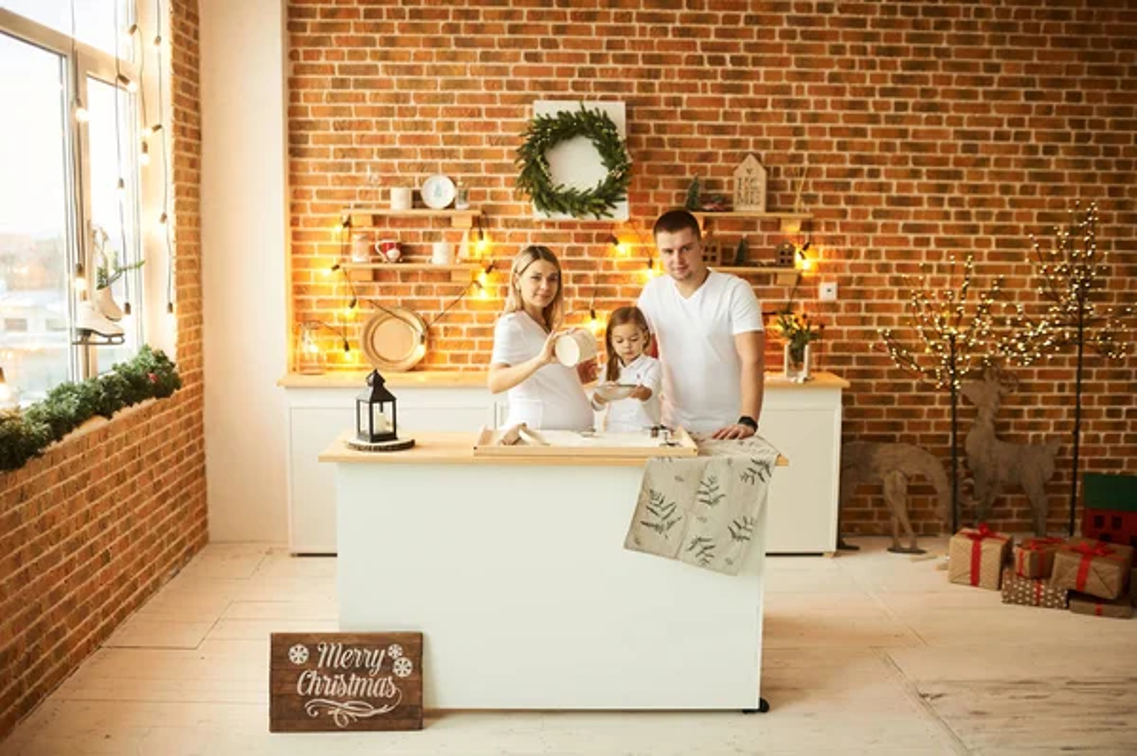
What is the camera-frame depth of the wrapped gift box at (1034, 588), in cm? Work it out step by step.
Edges: (1001, 586), (1068, 594)
Real span across the line of sight ~ 30.3 cm
Apparent span = sqrt((1068 - 1001)**2 + (594 - 586)**2) = 67 px
Focal length ~ 1100 px
Distance = focal length * real span / apparent span = 1100 * 30.3 / 67 = 497.5 cm
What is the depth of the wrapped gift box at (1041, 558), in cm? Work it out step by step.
Edges: (1013, 548), (1060, 548)
Real span across the line of sight ~ 21.2 cm
Apparent span = 1060 - 1013 = 47 px
Distance = focal length * real span / apparent span = 1100 * 21.2 / 47 = 496.2 cm
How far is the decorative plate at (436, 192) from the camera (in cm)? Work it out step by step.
Edges: (420, 192), (457, 192)
Real span across the line of sight ~ 19.2 cm
Apparent span = 457 - 420 = 37 px
Distance = focal length * real span / apparent span = 1100 * 19.2 / 37 = 570.8 cm
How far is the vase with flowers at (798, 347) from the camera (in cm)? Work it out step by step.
Edges: (799, 313), (799, 382)
Real span across the line of sight ~ 35.7 cm
Apparent span = 382 - 313 = 69 px
Distance = focal length * real span / apparent span = 1100 * 35.7 / 69 = 569.1 cm
